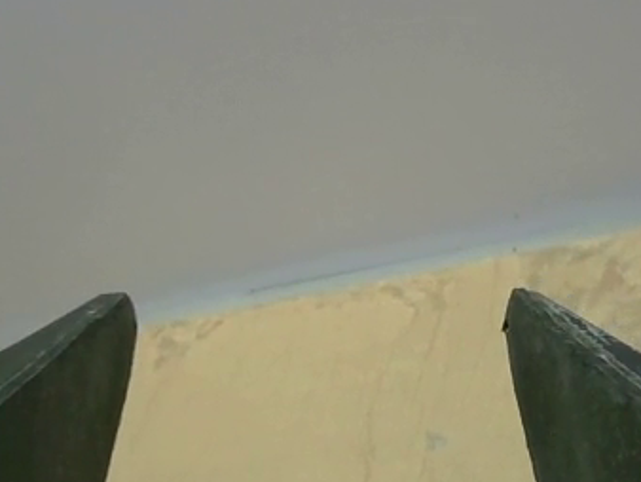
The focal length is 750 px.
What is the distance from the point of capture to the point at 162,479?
1.965 feet

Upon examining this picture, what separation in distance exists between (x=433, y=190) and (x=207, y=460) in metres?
0.300

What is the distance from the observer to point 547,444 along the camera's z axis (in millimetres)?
121

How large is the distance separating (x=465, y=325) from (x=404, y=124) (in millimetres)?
175

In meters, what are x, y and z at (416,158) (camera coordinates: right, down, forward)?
(0.083, -0.072, 0.651)

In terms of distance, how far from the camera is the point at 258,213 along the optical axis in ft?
2.293

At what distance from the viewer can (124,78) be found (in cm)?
61.1

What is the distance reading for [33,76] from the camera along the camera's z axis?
24.15 inches

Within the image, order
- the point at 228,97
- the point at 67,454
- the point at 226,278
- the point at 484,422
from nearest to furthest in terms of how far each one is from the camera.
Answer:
the point at 67,454
the point at 484,422
the point at 228,97
the point at 226,278

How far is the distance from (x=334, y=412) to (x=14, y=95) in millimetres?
375

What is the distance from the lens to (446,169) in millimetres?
657

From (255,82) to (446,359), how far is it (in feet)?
0.892

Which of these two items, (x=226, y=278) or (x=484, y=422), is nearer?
(x=484, y=422)

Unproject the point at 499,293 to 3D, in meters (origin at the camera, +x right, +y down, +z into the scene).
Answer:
(0.151, 0.044, 0.633)

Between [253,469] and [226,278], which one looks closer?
[253,469]

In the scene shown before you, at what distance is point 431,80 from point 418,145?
63mm

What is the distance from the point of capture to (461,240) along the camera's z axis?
0.696m

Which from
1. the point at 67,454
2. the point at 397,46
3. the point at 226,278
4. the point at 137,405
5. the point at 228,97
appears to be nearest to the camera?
the point at 67,454

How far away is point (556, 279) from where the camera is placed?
623 mm

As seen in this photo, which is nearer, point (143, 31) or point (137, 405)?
point (143, 31)

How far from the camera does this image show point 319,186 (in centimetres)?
67.5

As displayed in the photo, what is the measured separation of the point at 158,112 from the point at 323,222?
0.182 metres

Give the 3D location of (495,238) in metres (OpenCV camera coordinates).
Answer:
(0.161, -0.003, 0.685)
